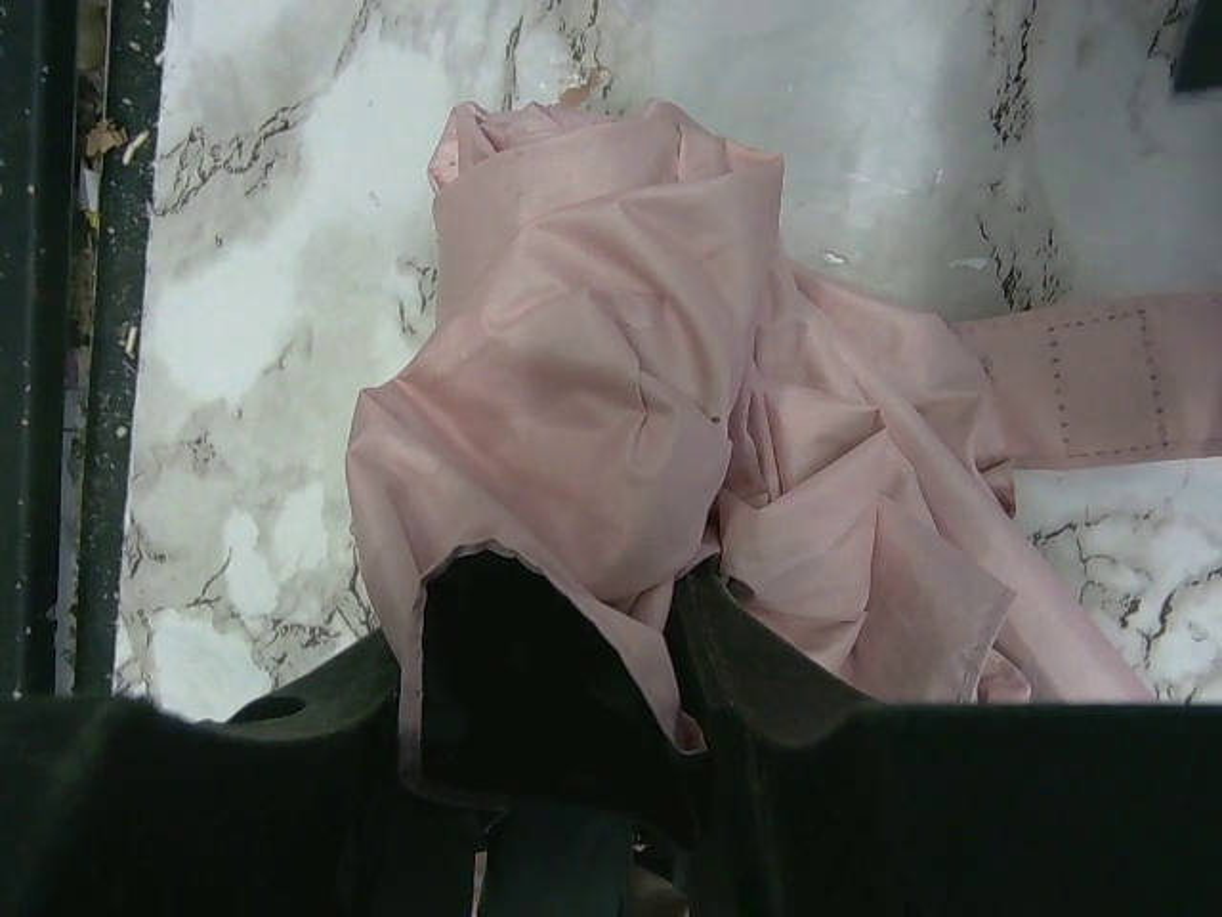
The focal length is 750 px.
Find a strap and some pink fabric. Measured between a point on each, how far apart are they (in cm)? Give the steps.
Strap: at (1104, 383), depth ≈ 13.5 cm
Pink fabric: at (638, 396), depth ≈ 9.5 cm
Offset across the image ≈ 8.6 cm
Depth offset = 13.5 - 9.5 = 4.0 cm
Straight-line distance = √(offset across the image² + depth offset²) = √(8.6² + 4.0²) = 9.5 cm
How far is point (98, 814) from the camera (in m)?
0.031
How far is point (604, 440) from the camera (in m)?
0.095
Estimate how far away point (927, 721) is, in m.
0.033
